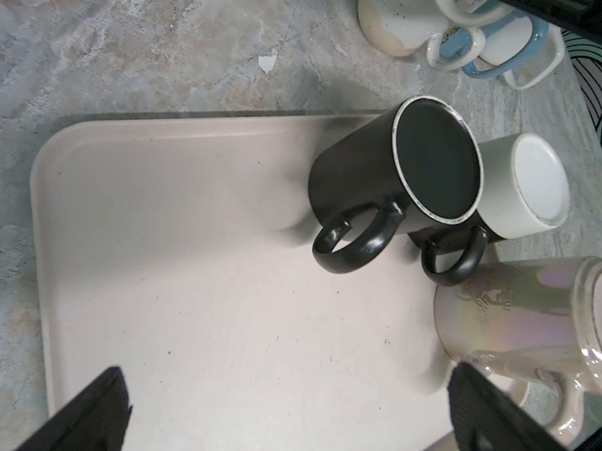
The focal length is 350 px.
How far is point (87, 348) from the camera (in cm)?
19.4
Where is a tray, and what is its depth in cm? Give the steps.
Pixel: (285, 364)
Edge pixels: (40, 305), (433, 295)
Size in pixels = sqrt((433 - 40)^2 + (305 - 295)^2) = 393 px
Physical size: about 29.4 cm
Distance = focal length * physical size / size in pixels = 350 * 29.4 / 393 = 26.2 cm
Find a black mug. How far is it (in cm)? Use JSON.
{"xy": [404, 168], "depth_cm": 20.3}
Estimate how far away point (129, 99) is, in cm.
23.8
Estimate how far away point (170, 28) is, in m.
0.264
